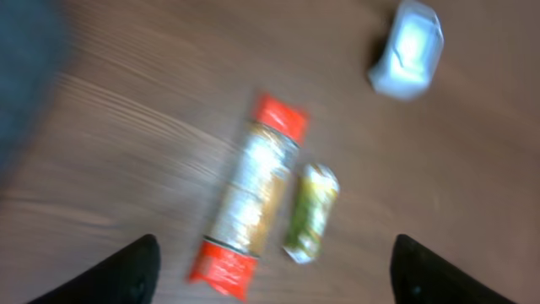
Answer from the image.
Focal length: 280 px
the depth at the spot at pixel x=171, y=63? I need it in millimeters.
Approximately 422 mm
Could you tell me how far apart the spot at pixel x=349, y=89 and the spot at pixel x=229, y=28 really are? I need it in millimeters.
Approximately 245 mm
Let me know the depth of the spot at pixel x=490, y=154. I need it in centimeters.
Approximately 62.6 cm
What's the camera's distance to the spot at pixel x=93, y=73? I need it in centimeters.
Approximately 38.5 cm
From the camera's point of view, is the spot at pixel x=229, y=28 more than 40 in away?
No
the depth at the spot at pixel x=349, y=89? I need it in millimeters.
Approximately 522 mm
